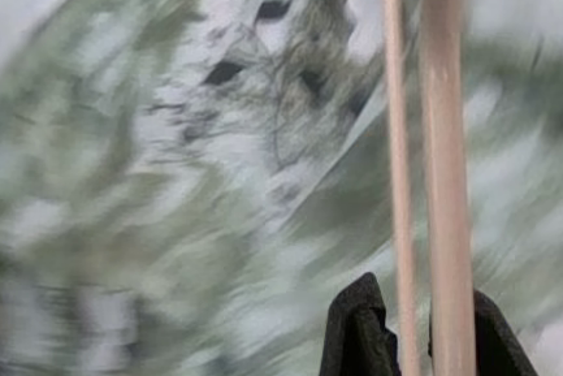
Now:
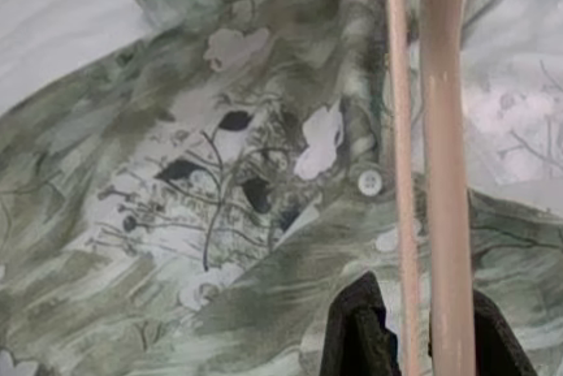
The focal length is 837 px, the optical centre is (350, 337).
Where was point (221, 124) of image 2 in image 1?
[258, 15]
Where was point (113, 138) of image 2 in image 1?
[147, 49]
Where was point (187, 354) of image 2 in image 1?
[284, 263]
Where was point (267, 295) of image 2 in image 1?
[355, 192]
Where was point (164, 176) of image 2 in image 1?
[211, 80]
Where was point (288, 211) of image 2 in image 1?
[351, 100]
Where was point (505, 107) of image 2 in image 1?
out of view
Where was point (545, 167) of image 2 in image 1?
out of view
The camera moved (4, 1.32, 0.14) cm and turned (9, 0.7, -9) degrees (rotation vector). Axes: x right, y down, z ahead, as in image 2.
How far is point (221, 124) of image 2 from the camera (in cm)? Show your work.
In image 1: (258, 15)
Lens distortion: small
Without the rotation = (258, 15) rotated by (-9, -0.7, 9) degrees = (291, 147)
Disparity in x = 291 - 221 = 70 px
Pixels from centre = 291 - 350 = -59 px
Depth = (focal length · move right - pixels from centre · move ahead) / disparity = (837 · 4 - (-59) · 0.14) / 70 = (3348 - (-8.26)) / 70 = 3356.26 / 70 = 47.9 cm
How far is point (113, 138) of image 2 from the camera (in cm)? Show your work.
In image 1: (147, 49)
Lens distortion: small
Without the rotation = (147, 49) rotated by (-9, -0.7, 9) degrees = (181, 161)
Disparity in x = 181 - 113 = 68 px
Pixels from centre = 181 - 350 = -169 px
Depth = (focal length · move right - pixels from centre · move ahead) / disparity = (837 · 4 - (-169) · 0.14) / 68 = (3348 - (-23.66)) / 68 = 3371.66 / 68 = 49.6 cm
